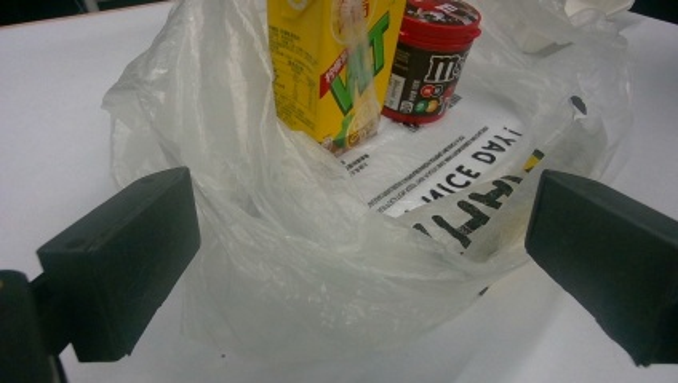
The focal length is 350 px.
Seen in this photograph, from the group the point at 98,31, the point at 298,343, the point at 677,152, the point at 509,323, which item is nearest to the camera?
the point at 298,343

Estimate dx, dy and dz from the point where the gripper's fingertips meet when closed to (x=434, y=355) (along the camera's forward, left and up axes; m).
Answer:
(0.037, -0.031, -0.068)

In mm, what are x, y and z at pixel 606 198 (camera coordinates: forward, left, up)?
(71, -55, -1)

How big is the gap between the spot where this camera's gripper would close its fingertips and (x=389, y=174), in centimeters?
11.5

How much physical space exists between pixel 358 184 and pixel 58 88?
0.234m

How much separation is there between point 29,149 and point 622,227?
0.922 ft

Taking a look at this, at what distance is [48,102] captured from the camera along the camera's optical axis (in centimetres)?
24.1

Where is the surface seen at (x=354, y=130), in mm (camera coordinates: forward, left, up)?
(223, -10, 40)

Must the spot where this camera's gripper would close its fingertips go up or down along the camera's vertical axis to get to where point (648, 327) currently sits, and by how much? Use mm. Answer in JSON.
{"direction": "down", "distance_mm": 22}

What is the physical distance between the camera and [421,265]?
12.4 cm

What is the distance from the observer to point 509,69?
298 mm

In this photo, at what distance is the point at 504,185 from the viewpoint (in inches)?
6.99

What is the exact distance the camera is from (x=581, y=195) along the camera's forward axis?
73 mm

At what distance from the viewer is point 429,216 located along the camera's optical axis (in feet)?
0.531

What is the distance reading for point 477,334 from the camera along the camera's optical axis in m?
0.157

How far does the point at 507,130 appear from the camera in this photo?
0.270 meters

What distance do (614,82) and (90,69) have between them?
409 millimetres

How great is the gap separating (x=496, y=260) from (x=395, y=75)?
16.0cm

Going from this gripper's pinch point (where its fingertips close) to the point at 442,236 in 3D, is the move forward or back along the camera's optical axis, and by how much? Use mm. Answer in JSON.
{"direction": "forward", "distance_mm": 41}

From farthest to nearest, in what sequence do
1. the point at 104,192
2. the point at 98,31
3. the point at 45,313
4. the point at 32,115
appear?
the point at 98,31 > the point at 32,115 > the point at 104,192 > the point at 45,313

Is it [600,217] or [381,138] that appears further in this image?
[381,138]

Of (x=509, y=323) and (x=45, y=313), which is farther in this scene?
(x=509, y=323)

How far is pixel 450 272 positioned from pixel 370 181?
106mm

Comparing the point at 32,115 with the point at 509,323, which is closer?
the point at 509,323

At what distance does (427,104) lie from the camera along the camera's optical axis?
0.250 metres

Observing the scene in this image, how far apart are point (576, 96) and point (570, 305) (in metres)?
0.161

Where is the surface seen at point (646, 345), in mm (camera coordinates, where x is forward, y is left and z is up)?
(61, -54, -27)
